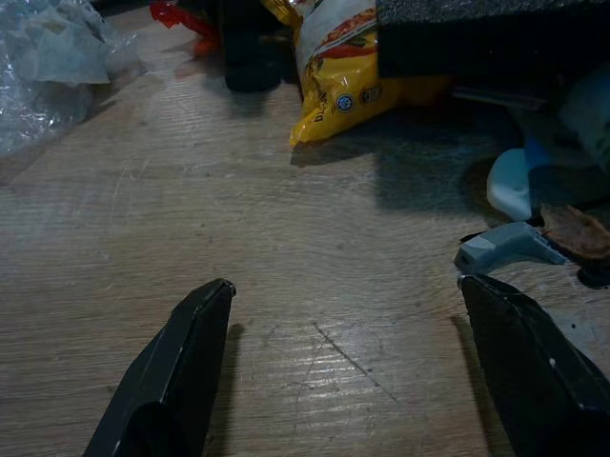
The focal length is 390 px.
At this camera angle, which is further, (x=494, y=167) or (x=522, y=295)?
(x=494, y=167)

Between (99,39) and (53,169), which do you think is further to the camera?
(99,39)

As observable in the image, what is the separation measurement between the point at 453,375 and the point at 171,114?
0.575ft

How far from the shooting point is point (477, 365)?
11.3 cm

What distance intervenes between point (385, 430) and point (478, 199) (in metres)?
0.093

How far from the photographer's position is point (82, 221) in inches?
6.11

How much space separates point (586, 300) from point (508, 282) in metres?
0.024

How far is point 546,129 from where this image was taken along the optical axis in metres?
0.153

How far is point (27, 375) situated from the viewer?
0.117 metres

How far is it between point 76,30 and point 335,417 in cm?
22.4

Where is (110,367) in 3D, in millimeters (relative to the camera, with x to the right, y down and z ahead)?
(-60, 41, 118)

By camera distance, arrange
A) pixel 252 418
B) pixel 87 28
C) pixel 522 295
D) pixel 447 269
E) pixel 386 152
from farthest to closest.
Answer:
pixel 87 28 → pixel 386 152 → pixel 447 269 → pixel 252 418 → pixel 522 295

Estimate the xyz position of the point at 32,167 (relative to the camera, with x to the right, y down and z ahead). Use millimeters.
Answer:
(-128, -31, 178)

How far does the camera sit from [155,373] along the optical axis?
70 millimetres

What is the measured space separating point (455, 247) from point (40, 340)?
5.57 inches

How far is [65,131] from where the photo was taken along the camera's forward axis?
19.3cm

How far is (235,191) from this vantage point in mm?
160

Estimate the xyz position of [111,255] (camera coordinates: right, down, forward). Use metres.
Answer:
(-0.074, 0.008, 0.144)

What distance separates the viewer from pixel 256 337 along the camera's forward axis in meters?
0.121

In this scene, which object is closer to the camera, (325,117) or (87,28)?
(325,117)

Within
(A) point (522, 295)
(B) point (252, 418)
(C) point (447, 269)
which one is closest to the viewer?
(A) point (522, 295)

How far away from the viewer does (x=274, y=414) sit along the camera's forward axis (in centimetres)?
10.8
